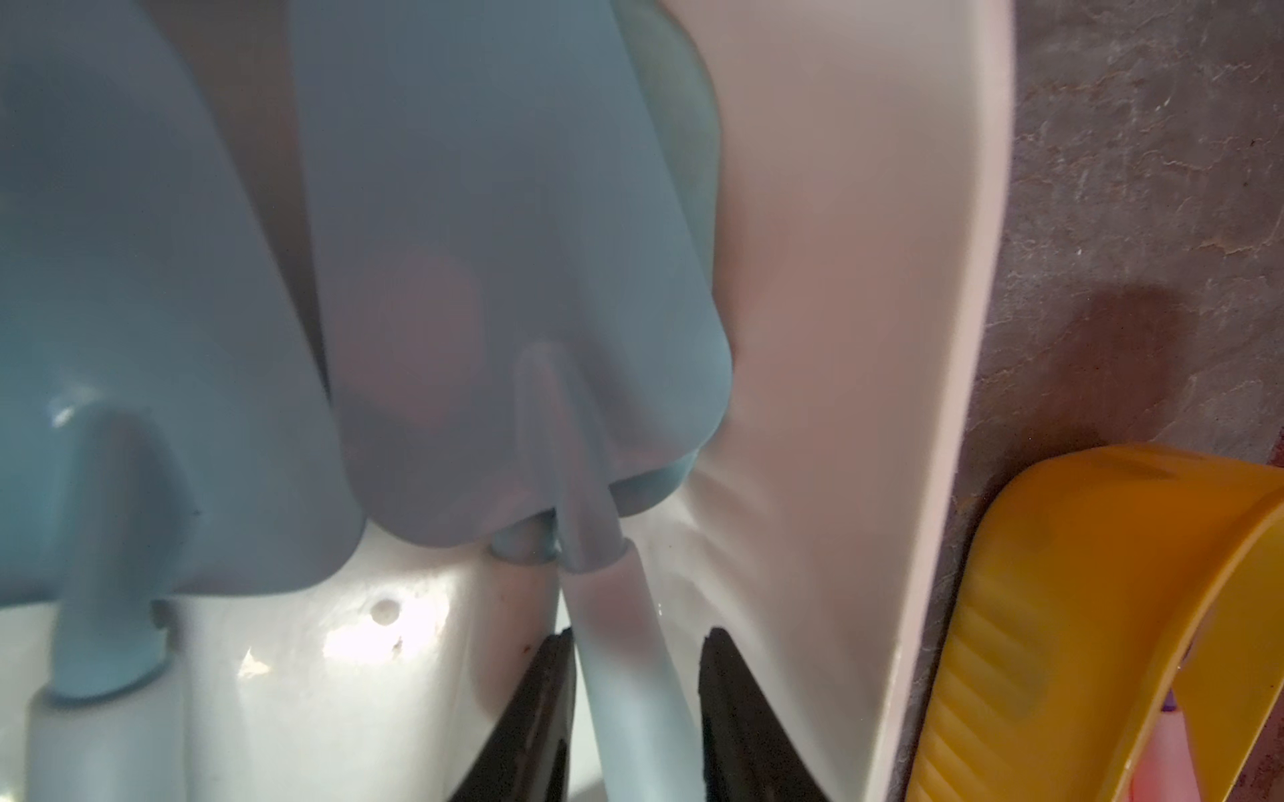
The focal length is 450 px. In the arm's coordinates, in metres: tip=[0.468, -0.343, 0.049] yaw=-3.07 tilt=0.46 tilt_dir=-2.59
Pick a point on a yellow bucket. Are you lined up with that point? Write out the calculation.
Yellow bucket: pixel (1130, 541)
Where the gripper would land: (594, 573)
Gap right in the picture ≈ 0.170 m
Gap up in the picture ≈ -0.008 m (measured parallel to the ground, though from here the point appears above the landing spot)
Picture right, in the arm's axes = (cos(yaw), sin(yaw)) = (cos(-3.07), sin(-3.07)) = (-0.997, -0.072)
Picture up, in the arm's axes = (-sin(yaw), cos(yaw)) = (0.072, -0.997)
Move = gap right × picture right + gap up × picture up = 0.170 × (-0.997, -0.072) + (-0.008) × (0.072, -0.997) = (-0.170, -0.004) m
Goal = tip + move = (0.468, -0.343) + (-0.170, -0.004) = (0.298, -0.347) m
Distance to move = √((-0.170)² + (-0.004)²) = 0.170 m
Lined up (within 0.02 m)? 0.170 ≥ 0.02, so no
